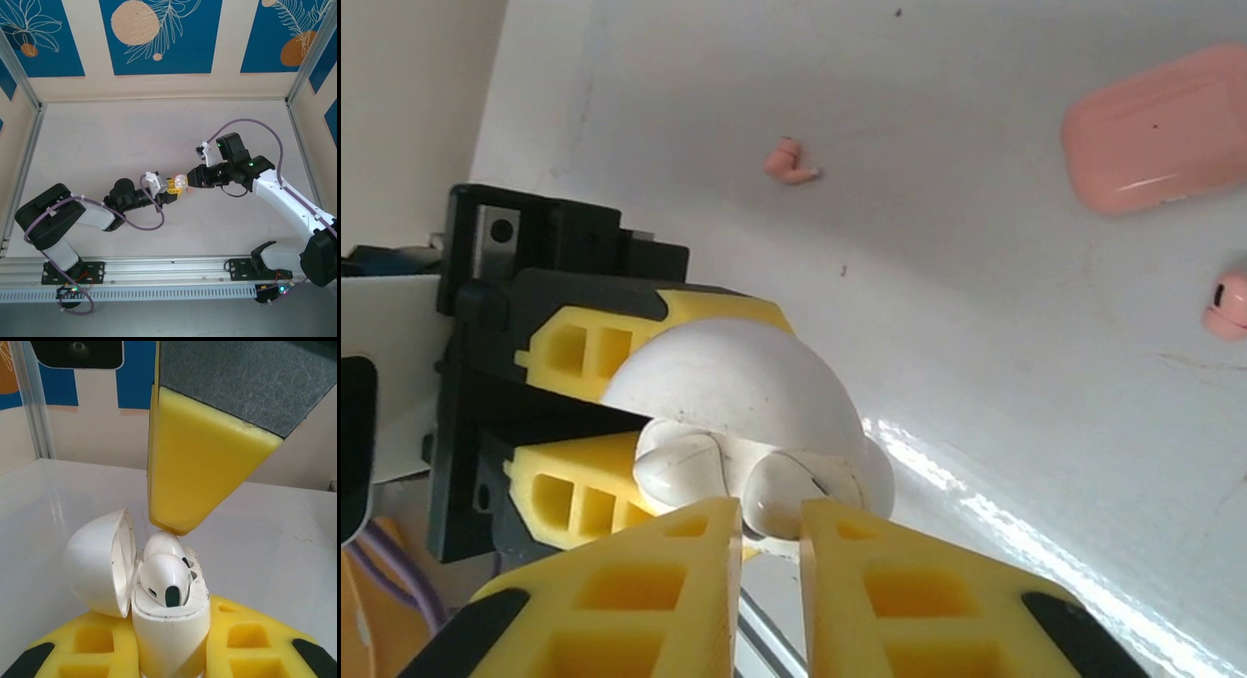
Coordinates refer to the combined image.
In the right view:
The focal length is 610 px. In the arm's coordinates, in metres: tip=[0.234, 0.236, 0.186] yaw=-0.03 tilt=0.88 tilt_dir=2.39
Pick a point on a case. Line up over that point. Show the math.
Case: at (1166, 129)
Going straight down, the gripper lands at: (780, 522)
Gap right in the image ≈ 0.032 m
Gap up in the image ≈ 0.098 m
Image right, in the arm's axes = (cos(yaw), sin(yaw)) = (cos(-0.03), sin(-0.03)) = (1.000, -0.030)
Image up, in the arm's axes = (-sin(yaw), cos(yaw)) = (0.030, 1.000)
Move = gap right × image right + gap up × image up = 0.032 × (1.000, -0.030) + 0.098 × (0.030, 1.000) = (0.035, 0.097) m
Goal = tip + move = (0.234, 0.236) + (0.035, 0.097) = (0.269, 0.333) m
Distance to move = √(0.035² + 0.097²) = 0.103 m
Already lined up (within 0.02 m)? 0.103 ≥ 0.02, so no
